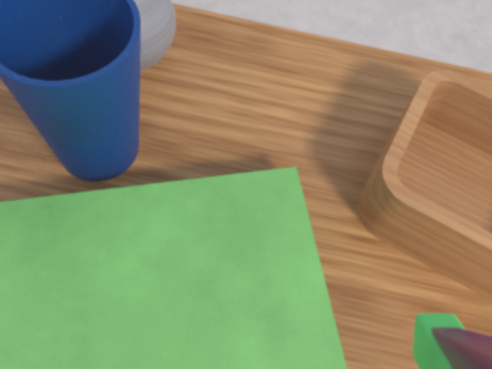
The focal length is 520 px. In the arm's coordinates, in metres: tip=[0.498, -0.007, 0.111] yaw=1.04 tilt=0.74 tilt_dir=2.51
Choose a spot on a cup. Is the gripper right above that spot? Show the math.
Cup: pixel (69, 46)
Where the gripper would land, going straight down: below the picture
Error right in the picture ≈ -0.076 m
Error up in the picture ≈ 0.164 m
Picture right, in the arm's axes = (cos(yaw), sin(yaw)) = (cos(1.04), sin(1.04)) = (0.506, 0.862)
Picture up, in the arm's axes = (-sin(yaw), cos(yaw)) = (-0.862, 0.506)
Move = error right * picture right + error up * picture up = -0.076 * (0.506, 0.862) + 0.164 * (-0.862, 0.506) = (-0.180, 0.017) m
Goal = tip + move = (0.498, -0.007) + (-0.180, 0.017) = (0.318, 0.010) m
Distance to move = sqrt((-0.180)^2 + 0.017^2) = 0.181 m
Lined up (within 0.02 m)? 0.181 >= 0.02, so no
